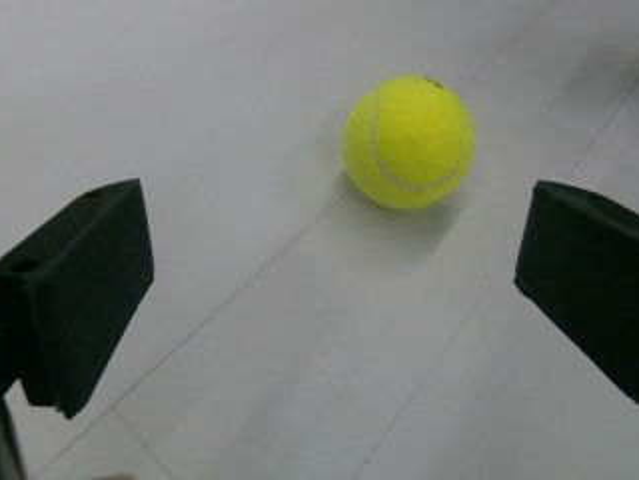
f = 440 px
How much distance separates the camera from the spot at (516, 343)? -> 8.5 in
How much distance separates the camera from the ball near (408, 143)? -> 7.8 in
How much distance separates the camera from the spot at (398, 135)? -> 7.8 in
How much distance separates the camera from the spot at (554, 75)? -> 13.1 in
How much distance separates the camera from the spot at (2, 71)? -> 10.4 in
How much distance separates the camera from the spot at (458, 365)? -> 8.1 in
